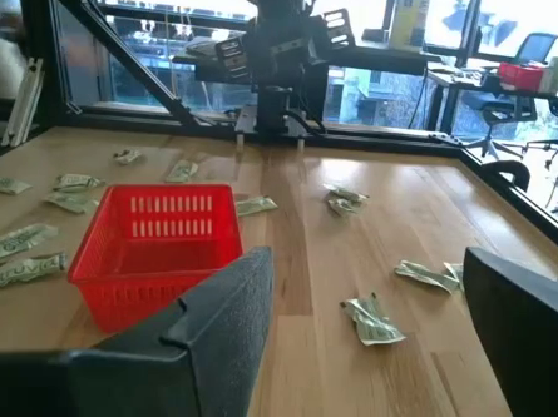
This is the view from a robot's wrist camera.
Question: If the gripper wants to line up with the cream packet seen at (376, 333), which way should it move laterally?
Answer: Right.

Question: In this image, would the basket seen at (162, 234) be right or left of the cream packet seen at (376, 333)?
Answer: Left.

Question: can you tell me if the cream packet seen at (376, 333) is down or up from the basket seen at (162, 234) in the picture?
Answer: Down.

